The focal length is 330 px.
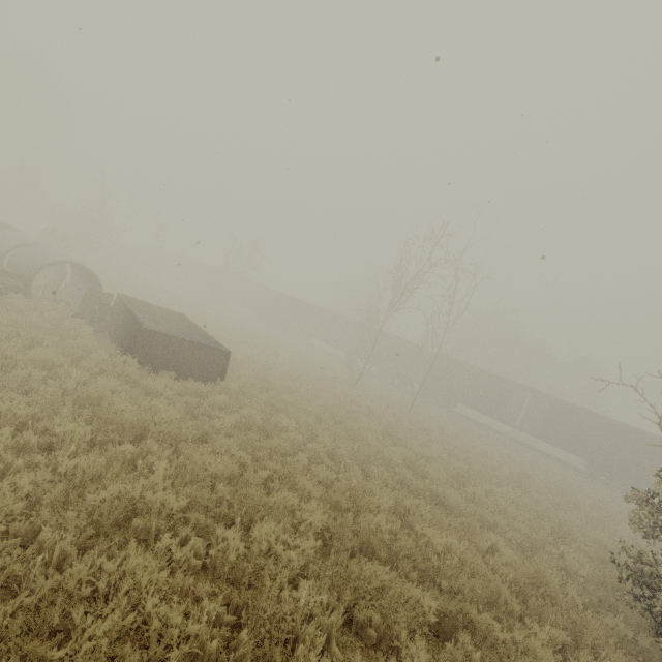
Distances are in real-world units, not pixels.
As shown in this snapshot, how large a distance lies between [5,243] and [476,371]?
110 feet

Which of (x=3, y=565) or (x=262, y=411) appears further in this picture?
(x=262, y=411)

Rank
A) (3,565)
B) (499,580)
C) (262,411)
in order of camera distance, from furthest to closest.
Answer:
(262,411) → (499,580) → (3,565)

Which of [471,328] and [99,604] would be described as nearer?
[99,604]

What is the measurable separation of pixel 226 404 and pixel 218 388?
0.61 m

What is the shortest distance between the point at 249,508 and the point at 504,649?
412 centimetres

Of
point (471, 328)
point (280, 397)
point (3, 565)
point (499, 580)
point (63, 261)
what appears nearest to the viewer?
point (3, 565)

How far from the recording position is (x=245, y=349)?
779 inches

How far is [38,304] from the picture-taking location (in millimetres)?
11102

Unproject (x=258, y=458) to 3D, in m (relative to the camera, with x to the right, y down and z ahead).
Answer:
(-1.61, 2.82, 7.31)

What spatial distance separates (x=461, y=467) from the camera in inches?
495

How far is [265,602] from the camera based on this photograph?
145 inches

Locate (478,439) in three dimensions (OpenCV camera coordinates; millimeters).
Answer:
(10500, 7700, 23578)

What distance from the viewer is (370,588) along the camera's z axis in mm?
4531

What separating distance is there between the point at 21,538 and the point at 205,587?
2008 millimetres

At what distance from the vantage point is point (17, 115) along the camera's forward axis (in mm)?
34750

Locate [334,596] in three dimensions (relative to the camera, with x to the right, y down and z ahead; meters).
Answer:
(0.05, 3.55, 4.43)

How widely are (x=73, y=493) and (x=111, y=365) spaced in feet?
18.0

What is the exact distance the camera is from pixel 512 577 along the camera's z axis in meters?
6.41

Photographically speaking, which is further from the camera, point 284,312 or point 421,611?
point 284,312

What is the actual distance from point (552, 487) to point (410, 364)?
10180 millimetres
